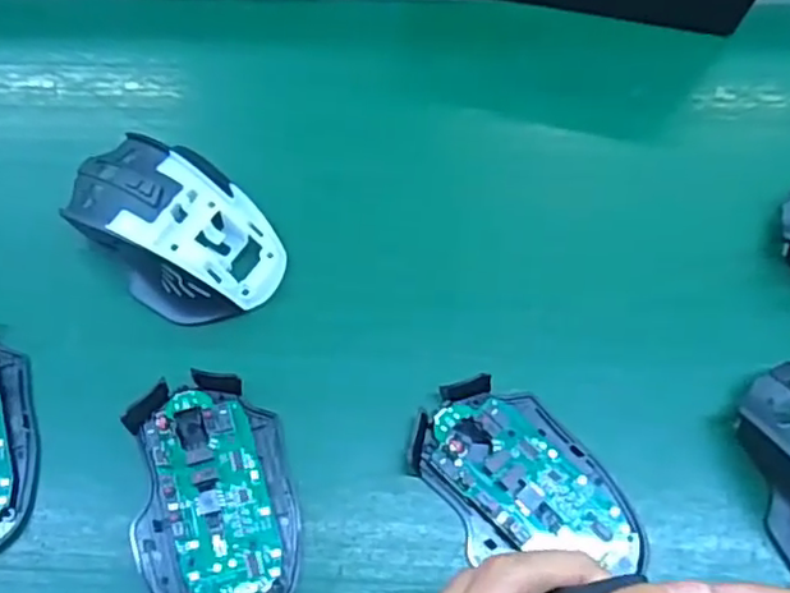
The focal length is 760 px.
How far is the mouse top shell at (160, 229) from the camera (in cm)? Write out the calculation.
Edge pixels: (106, 152), (250, 312)
Actual size: about 10.7 cm
Size in the image = sqrt((250 - 106)^2 + (312 - 152)^2) = 215 px
Depth = focal length * actual size / size in the image = 760 * 10.7 / 215 = 37.8 cm
